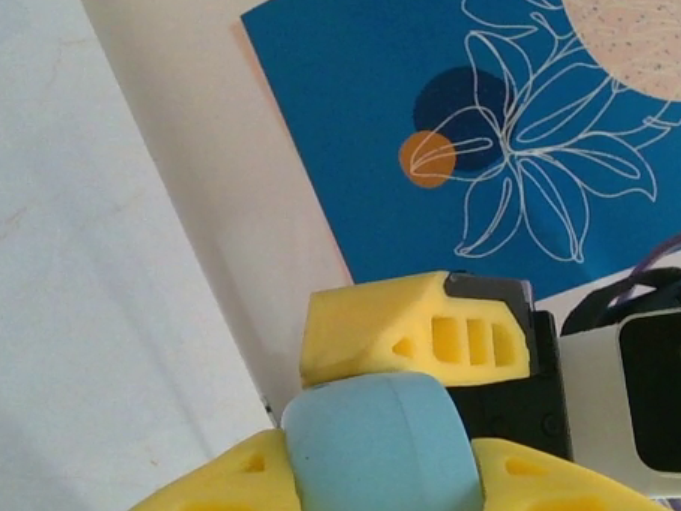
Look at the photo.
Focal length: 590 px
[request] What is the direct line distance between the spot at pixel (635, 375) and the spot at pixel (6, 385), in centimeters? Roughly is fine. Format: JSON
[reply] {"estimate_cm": 38}
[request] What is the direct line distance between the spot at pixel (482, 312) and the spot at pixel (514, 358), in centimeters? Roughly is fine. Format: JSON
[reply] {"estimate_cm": 2}
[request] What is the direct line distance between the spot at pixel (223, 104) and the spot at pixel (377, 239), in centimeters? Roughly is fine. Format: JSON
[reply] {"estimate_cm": 24}
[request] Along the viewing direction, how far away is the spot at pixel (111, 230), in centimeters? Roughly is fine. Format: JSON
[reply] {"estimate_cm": 54}
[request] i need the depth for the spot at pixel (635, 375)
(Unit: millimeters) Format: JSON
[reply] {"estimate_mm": 158}
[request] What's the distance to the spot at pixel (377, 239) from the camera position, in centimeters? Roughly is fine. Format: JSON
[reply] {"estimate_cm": 67}
